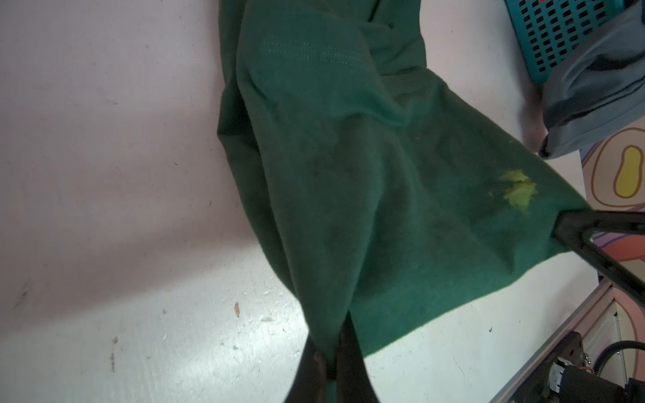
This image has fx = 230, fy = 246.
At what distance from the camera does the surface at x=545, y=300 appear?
13.9 inches

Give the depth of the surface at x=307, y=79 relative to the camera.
5.4 inches

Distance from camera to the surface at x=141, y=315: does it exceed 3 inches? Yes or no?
yes

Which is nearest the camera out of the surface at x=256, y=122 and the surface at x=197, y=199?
the surface at x=256, y=122

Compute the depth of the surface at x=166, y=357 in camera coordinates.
5.5 inches

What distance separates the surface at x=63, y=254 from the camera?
4.8 inches

